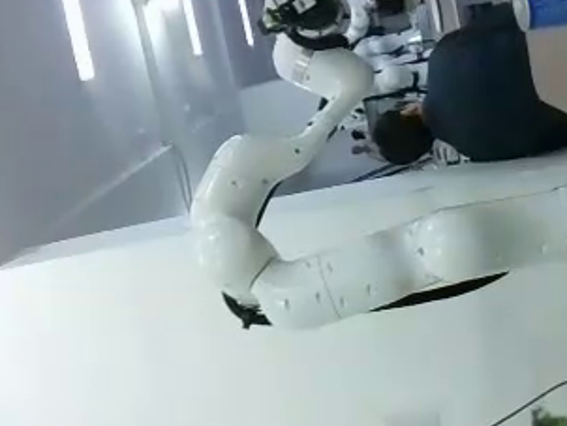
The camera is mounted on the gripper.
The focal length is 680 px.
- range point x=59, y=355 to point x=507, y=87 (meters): 1.80
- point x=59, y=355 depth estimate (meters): 2.30
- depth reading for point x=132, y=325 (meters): 2.22
